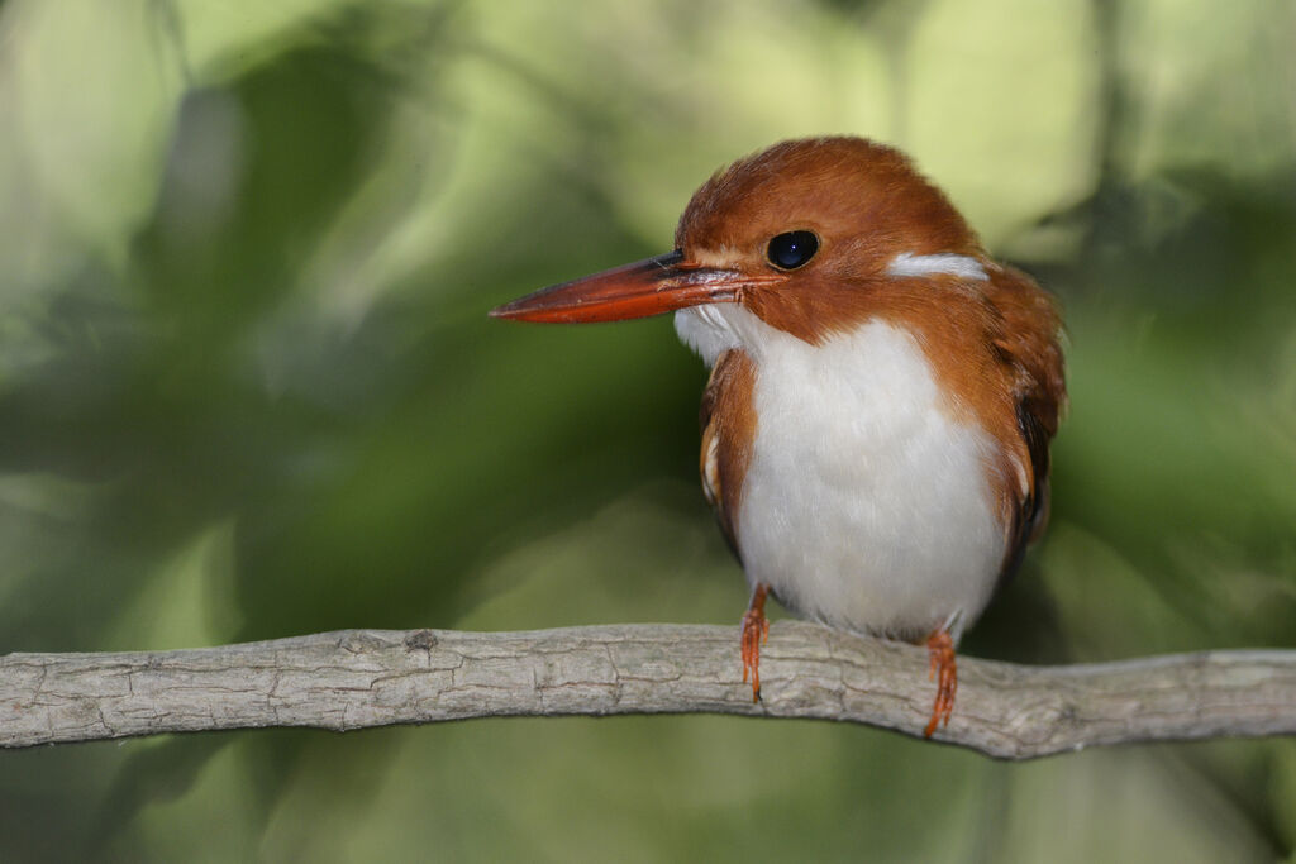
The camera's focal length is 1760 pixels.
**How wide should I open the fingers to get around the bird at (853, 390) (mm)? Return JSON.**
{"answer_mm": 49}

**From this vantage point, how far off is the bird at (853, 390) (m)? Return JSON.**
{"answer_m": 0.222}

